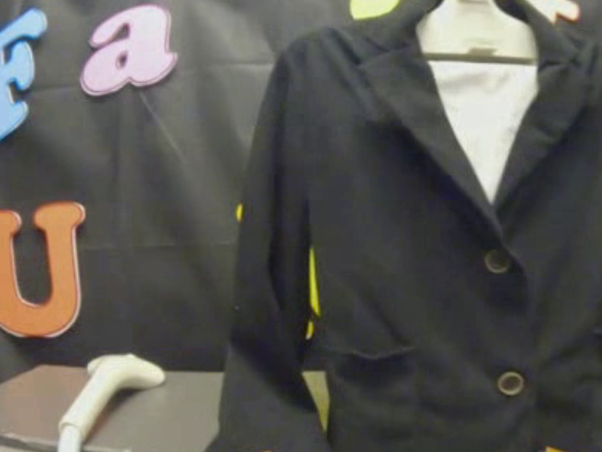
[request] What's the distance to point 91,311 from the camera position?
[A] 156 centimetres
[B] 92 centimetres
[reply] B
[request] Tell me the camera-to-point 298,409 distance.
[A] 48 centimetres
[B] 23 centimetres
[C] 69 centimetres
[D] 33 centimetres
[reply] A
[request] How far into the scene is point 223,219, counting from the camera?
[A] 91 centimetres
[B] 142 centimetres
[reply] A
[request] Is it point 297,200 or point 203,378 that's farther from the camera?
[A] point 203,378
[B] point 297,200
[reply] A
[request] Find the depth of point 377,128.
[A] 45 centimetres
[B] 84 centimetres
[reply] A
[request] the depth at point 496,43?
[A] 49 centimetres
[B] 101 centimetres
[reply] A
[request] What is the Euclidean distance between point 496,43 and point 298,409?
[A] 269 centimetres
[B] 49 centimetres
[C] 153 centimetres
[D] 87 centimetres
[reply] B
